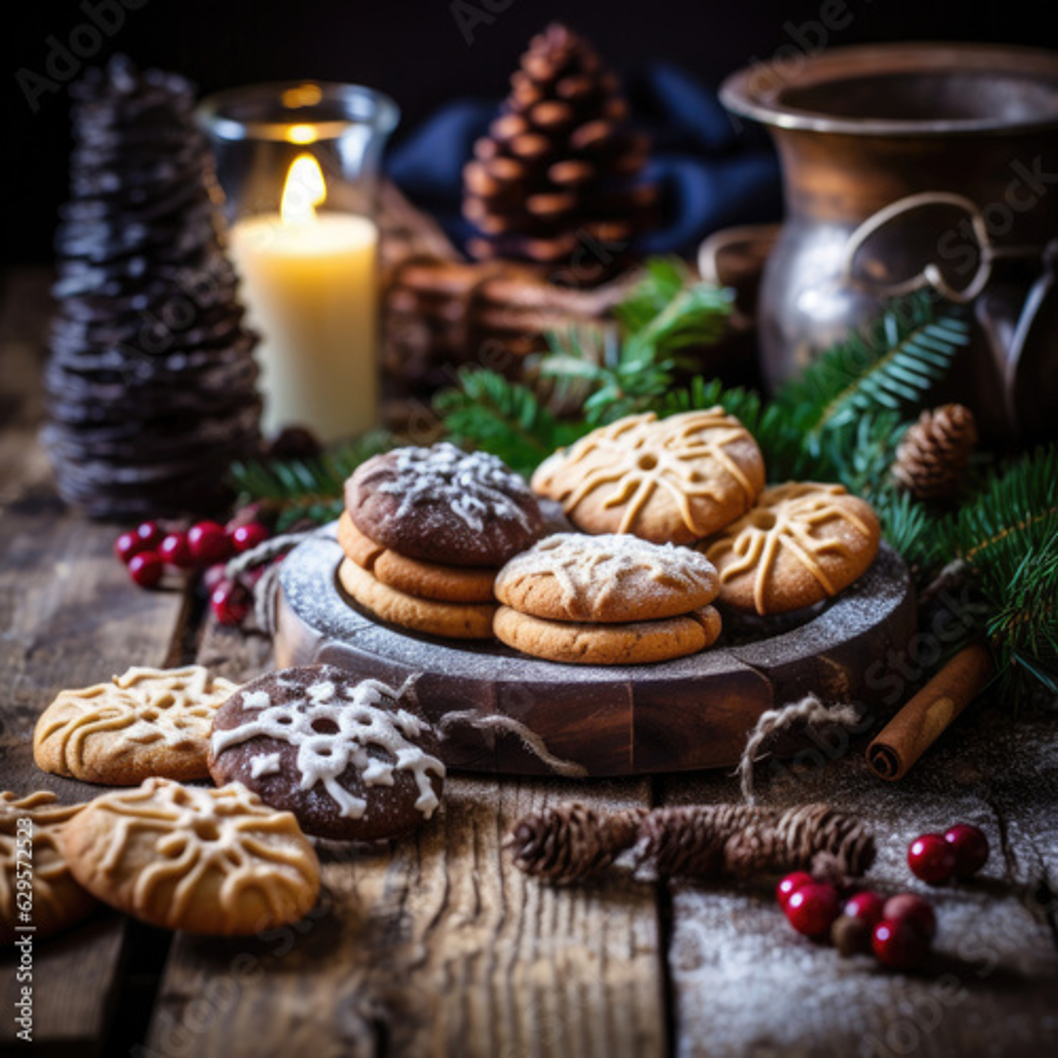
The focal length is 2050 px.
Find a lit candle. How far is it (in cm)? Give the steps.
Position in the image: (312, 307)
Opposite edges: (295, 159), (331, 441)
Apparent size = sqrt((331 - 295)^2 + (441 - 159)^2) = 284 px
True size ≈ 11.9 cm
Distance from the camera = focal length * true size / apparent size = 2050 * 11.9 / 284 = 85.9 cm
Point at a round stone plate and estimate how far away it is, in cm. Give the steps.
Position in the image: (606, 699)
Opposite edges: (276, 654), (885, 680)
Apparent size = sqrt((885 - 276)^2 + (680 - 654)^2) = 610 px
True size ≈ 17.8 cm
Distance from the camera = focal length * true size / apparent size = 2050 * 17.8 / 610 = 59.8 cm
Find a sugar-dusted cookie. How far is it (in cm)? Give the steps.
Position in the image: (193, 858)
Opposite edges: (62, 834), (318, 879)
Apparent size = sqrt((318 - 62)^2 + (879 - 834)^2) = 260 px
True size ≈ 6.8 cm
Distance from the camera = focal length * true size / apparent size = 2050 * 6.8 / 260 = 53.6 cm
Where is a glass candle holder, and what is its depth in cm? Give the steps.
Position in the image: (305, 244)
Opposite edges: (288, 83), (331, 439)
Apparent size = sqrt((331 - 288)^2 + (439 - 83)^2) = 359 px
True size ≈ 15.0 cm
Distance from the camera = focal length * true size / apparent size = 2050 * 15.0 / 359 = 85.7 cm
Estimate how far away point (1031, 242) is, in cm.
73.1
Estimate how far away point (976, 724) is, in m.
0.637
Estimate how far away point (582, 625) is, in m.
0.599
